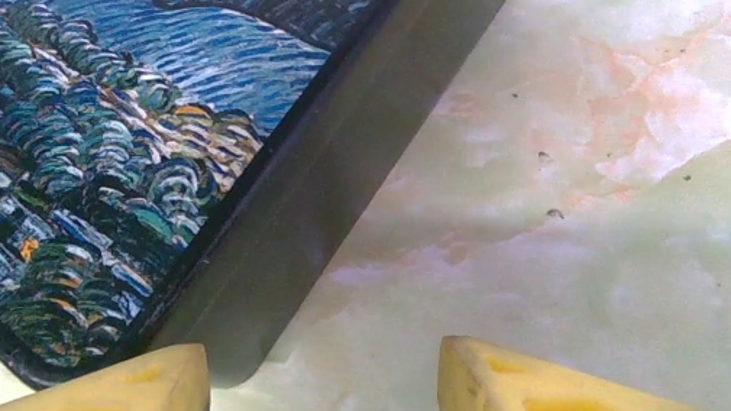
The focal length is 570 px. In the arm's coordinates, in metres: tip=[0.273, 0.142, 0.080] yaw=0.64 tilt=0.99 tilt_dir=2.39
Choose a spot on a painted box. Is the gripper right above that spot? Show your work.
Painted box: at (155, 31)
Where the gripper would land: (393, 409)
Error right in the picture ≈ -0.029 m
Error up in the picture ≈ 0.064 m
Picture right, in the arm's axes = (cos(yaw), sin(yaw)) = (cos(0.64), sin(0.64)) = (0.802, 0.597)
Picture up, in the arm's axes = (-sin(yaw), cos(yaw)) = (-0.597, 0.802)
Move = error right × picture right + error up × picture up = -0.029 × (0.802, 0.597) + 0.064 × (-0.597, 0.802) = (-0.061, 0.034) m
Target = tip + move = (0.273, 0.142) + (-0.061, 0.034) = (0.212, 0.176) m
Length of the move = √((-0.061)² + 0.034²) = 0.070 m
Lined up (within 0.02 m)? 0.070 ≥ 0.02, so no
